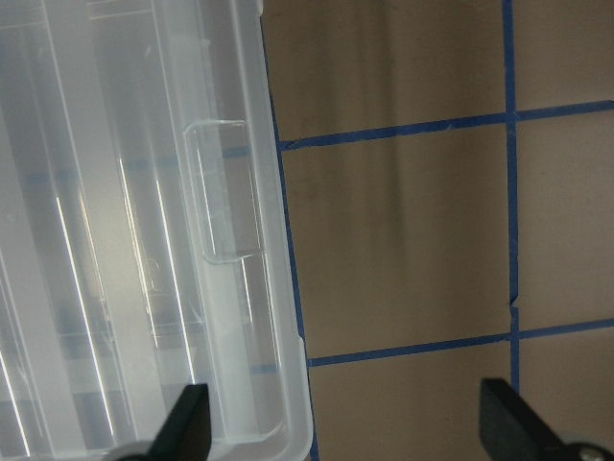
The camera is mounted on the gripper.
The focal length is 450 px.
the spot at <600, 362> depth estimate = 51 cm.
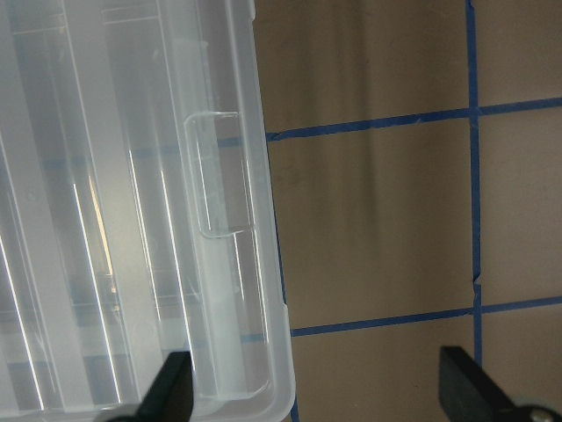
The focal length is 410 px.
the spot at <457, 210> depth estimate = 48 cm.
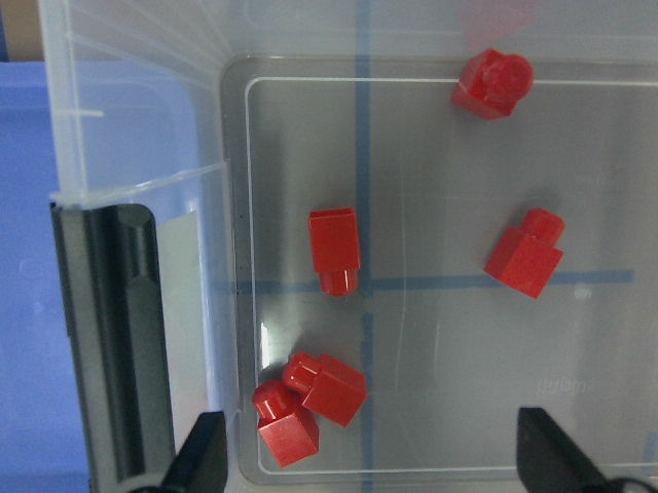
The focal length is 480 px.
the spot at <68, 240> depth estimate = 17 cm.
